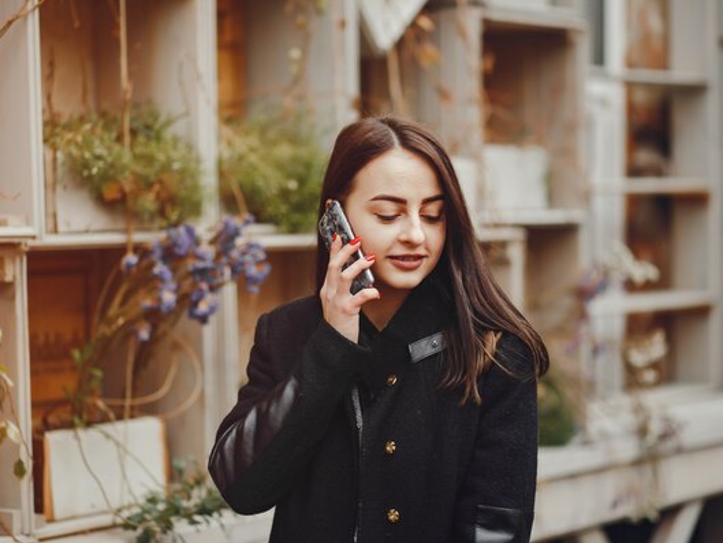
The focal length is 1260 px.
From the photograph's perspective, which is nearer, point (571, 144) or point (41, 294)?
point (41, 294)

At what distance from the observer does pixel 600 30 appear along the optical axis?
4569 mm

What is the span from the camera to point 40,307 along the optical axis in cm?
298

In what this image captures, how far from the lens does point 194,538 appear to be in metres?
2.69

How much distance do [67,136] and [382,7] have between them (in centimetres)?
123

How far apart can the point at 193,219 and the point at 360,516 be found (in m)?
1.12

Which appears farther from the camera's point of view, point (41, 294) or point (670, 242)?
point (670, 242)

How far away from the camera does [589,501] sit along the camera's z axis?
376 centimetres

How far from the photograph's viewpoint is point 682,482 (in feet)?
13.3

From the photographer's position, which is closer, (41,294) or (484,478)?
(484,478)

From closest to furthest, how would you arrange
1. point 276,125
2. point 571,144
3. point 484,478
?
1. point 484,478
2. point 276,125
3. point 571,144

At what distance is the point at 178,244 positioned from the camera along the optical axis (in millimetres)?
2661

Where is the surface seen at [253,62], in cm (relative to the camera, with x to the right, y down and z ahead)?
(-30, -58, 352)

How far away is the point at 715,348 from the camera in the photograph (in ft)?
15.8

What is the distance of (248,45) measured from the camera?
353 cm

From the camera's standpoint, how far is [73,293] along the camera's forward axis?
3.04m

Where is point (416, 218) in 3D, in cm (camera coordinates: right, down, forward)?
(8, -8, 196)

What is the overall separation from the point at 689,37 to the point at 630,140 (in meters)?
0.49

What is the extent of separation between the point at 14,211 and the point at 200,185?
0.50 metres

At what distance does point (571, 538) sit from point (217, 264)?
1.71m

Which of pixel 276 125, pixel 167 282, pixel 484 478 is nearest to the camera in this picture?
pixel 484 478

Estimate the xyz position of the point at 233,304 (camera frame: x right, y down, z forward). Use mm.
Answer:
(-302, 77, 2966)

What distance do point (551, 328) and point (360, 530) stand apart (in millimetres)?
2333
